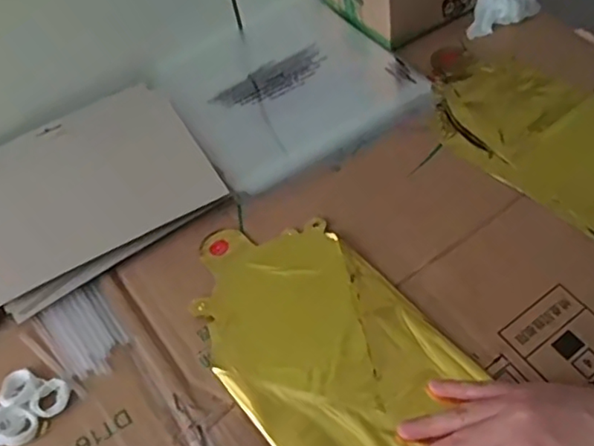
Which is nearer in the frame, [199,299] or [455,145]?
[199,299]

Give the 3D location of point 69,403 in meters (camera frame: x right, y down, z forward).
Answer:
(-0.158, 0.127, 0.426)

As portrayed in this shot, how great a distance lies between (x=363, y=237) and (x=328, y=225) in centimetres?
3.1

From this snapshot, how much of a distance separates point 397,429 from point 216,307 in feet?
0.528

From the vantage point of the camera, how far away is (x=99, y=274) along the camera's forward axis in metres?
0.494

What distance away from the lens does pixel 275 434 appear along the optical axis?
386 mm

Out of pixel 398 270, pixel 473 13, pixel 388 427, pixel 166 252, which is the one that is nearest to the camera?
pixel 388 427

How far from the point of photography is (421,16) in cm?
60.4

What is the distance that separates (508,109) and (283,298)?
0.270m

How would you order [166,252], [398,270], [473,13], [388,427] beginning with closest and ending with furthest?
[388,427], [398,270], [166,252], [473,13]

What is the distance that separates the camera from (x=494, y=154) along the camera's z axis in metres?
0.509

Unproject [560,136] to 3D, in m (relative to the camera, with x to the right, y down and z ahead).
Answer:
(0.231, -0.076, 0.510)

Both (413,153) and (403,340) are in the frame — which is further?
(413,153)

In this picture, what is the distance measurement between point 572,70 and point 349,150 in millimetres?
234

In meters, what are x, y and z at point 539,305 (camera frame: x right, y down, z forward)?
(0.180, 0.061, 0.421)

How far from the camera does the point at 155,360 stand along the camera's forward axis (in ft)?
1.436

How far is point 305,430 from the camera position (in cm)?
38.2

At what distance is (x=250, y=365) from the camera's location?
41.5cm

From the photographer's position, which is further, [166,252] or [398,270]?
[166,252]

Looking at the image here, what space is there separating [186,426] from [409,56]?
40.8 cm

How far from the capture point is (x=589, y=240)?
0.447 metres

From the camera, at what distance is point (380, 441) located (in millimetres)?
376

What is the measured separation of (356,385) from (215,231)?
0.594 feet
